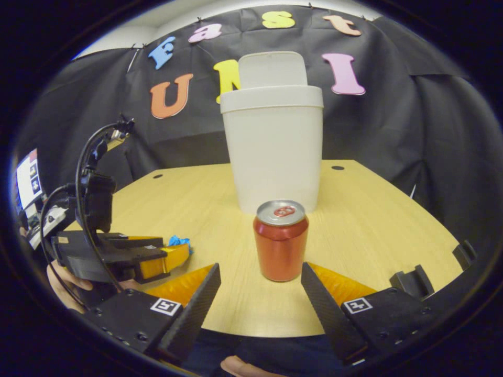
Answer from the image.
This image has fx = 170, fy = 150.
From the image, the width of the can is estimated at six centimetres.
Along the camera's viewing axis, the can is eighteen centimetres out.
